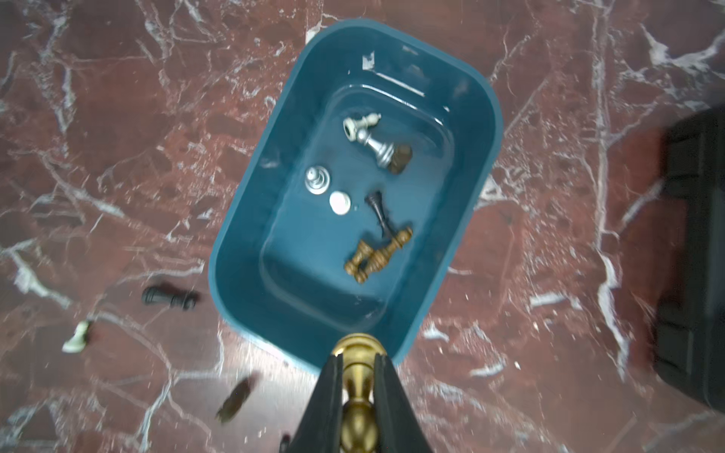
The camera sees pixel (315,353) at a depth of 20.5 centimetres.
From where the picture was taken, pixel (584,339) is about 24.8 centimetres away.
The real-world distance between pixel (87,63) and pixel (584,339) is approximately 57.5 centimetres.
